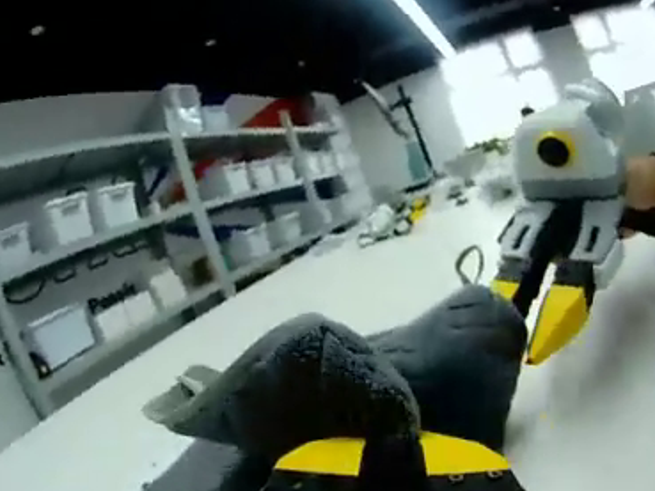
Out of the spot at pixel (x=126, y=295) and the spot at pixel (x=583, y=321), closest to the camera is the spot at pixel (x=583, y=321).
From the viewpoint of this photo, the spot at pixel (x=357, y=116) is 5.97 m away.
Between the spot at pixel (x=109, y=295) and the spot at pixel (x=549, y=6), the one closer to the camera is the spot at pixel (x=109, y=295).
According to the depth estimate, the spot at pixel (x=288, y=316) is 0.70 m from the camera.
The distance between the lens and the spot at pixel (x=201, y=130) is 2.81 m.
